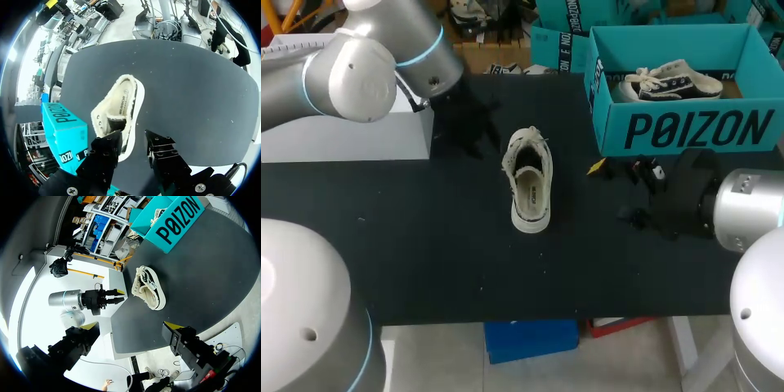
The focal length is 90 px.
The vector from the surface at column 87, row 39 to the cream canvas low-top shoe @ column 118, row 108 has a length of 87.1 inches.
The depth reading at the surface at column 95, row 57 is 13.1 inches.
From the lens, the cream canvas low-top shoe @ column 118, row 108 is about 9.2 inches away.
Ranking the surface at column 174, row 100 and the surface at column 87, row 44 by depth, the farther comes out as the surface at column 87, row 44.
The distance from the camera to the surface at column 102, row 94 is 11.7 inches.
